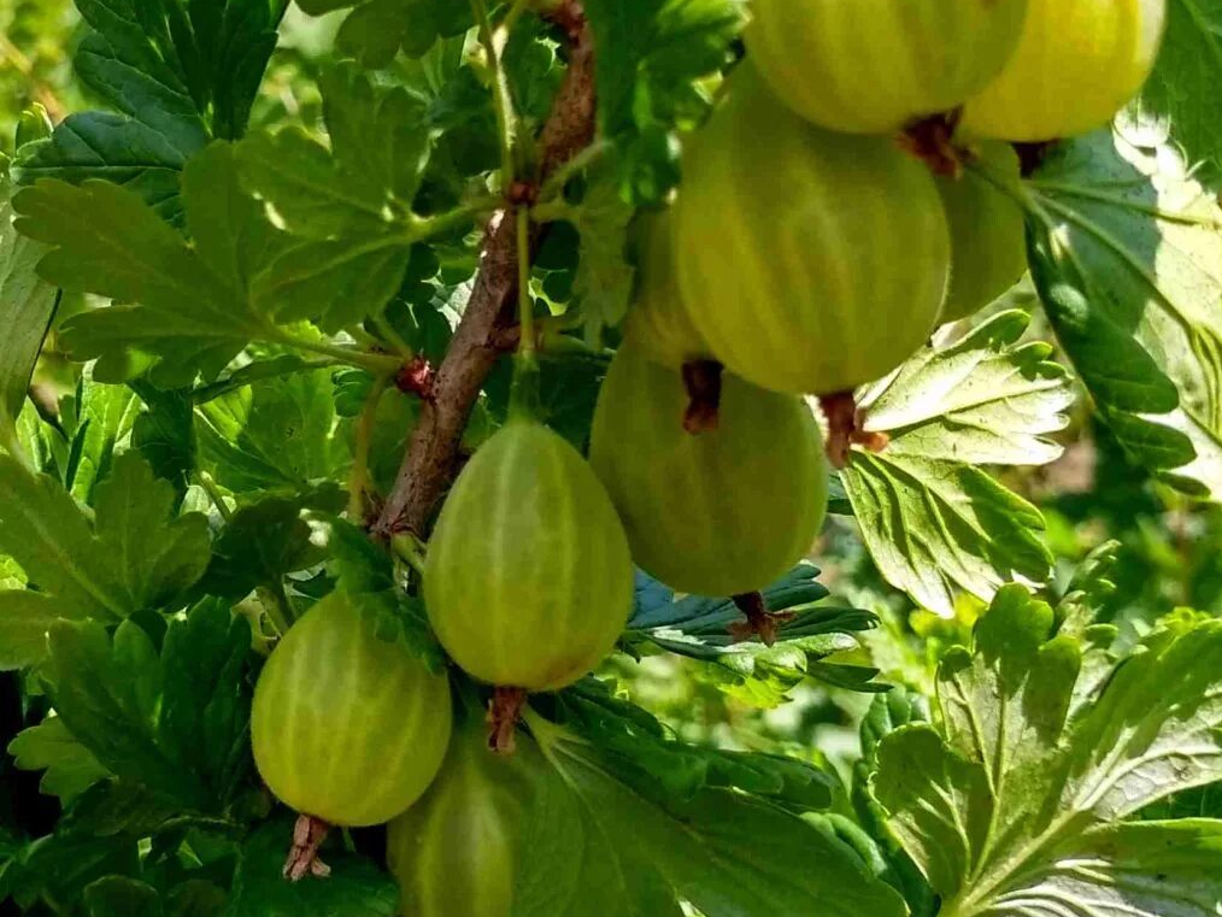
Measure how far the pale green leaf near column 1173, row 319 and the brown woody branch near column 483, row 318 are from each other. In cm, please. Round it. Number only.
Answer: 6
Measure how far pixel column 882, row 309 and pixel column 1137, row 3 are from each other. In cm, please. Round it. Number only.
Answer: 3
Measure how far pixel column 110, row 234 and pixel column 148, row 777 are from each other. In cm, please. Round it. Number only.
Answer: 4
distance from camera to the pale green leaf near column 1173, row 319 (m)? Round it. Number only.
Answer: 0.22
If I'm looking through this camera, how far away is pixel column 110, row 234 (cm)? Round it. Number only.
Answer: 21
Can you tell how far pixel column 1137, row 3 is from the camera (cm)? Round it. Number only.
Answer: 19
